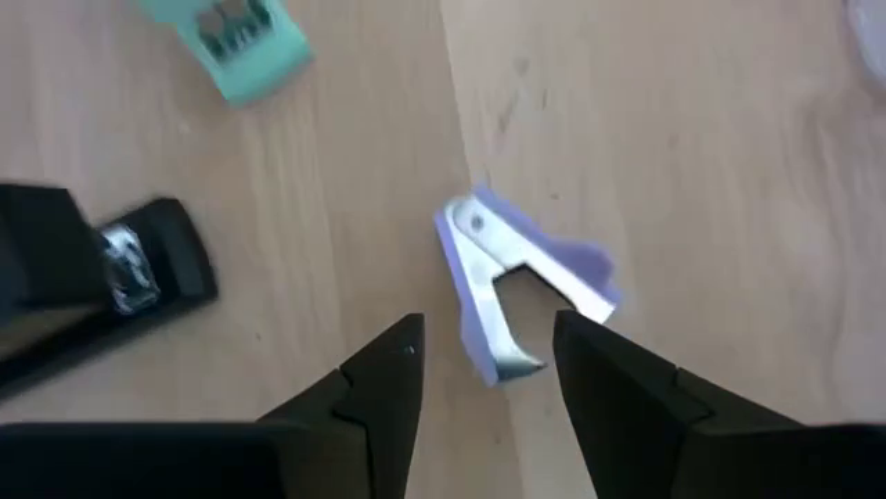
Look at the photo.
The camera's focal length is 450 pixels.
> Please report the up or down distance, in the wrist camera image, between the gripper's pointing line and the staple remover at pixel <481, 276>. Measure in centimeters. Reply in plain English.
Seen from the wrist camera, the staple remover at pixel <481, 276> sits off the gripper axis vertically, at 0.5 cm up.
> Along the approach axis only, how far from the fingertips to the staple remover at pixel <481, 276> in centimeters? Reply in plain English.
Measured along the approach axis, the fingertips are short of the staple remover at pixel <481, 276> by 2.0 cm.
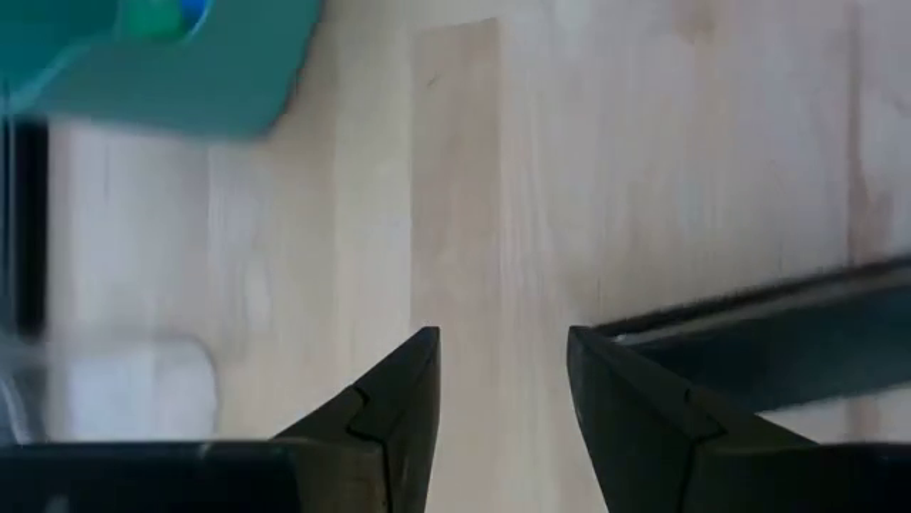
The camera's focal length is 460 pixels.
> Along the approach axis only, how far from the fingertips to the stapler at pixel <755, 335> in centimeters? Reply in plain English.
Measured along the approach axis, the fingertips are short of the stapler at pixel <755, 335> by 3.0 cm.
